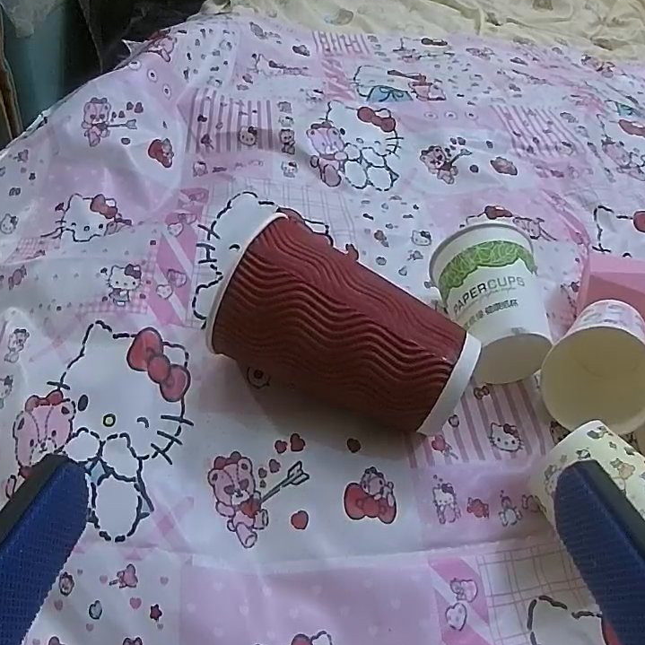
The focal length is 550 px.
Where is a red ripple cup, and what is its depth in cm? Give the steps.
Location: (337, 326)
Edge pixels: (286, 385), (367, 267)
Span in pixels = sqrt((367 - 286)**2 + (385 - 267)**2) = 143 px
Physical span ~ 7.4 cm
Depth = focal length * physical span / span in pixels = 550 * 7.4 / 143 = 28.5 cm
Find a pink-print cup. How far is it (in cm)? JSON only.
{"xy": [602, 364], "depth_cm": 27.1}
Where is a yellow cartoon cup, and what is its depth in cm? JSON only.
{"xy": [629, 473], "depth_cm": 21.8}
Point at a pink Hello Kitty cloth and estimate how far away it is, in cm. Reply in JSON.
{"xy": [316, 625], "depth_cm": 21.8}
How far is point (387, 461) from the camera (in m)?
0.284
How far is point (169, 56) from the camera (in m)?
0.516
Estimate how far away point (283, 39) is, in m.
0.719
